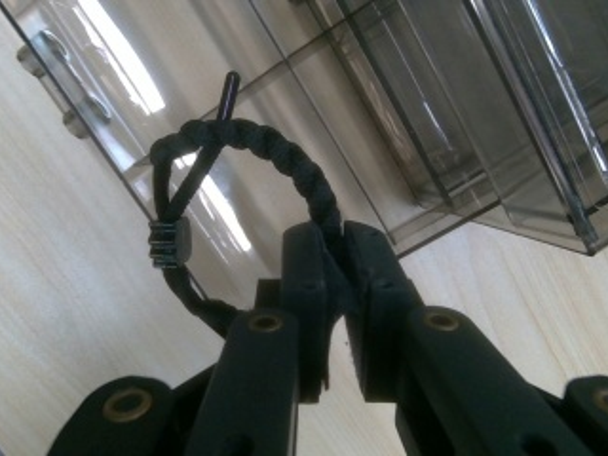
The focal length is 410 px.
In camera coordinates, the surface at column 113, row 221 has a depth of 181 mm.
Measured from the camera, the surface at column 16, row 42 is 167 mm away.
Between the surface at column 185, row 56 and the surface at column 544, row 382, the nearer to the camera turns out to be the surface at column 185, row 56.
